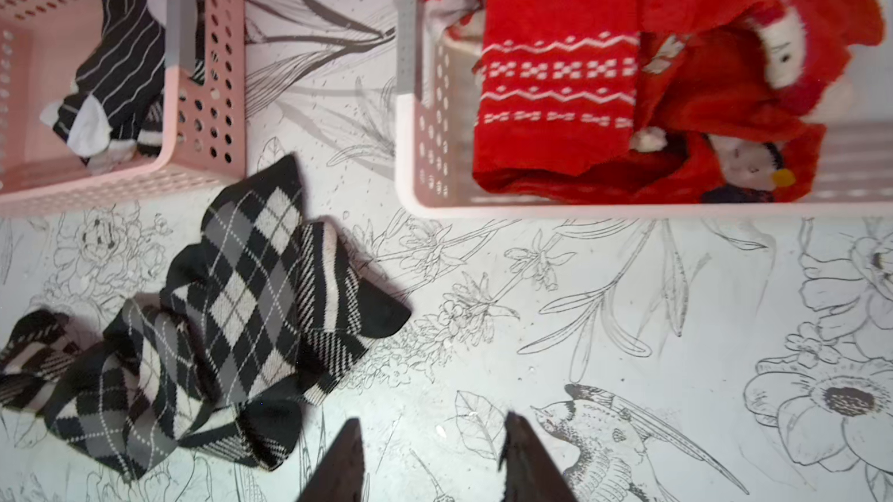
Tell me the distance from the camera to the white basket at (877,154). (Unit: inches) Roughly is fine. Digits only.
9
which direction should the robot hand go, and how much, to face the white basket straight on
(Unit: inches) Roughly is fine. Digits only. Positive means right and up.
[10, 1]
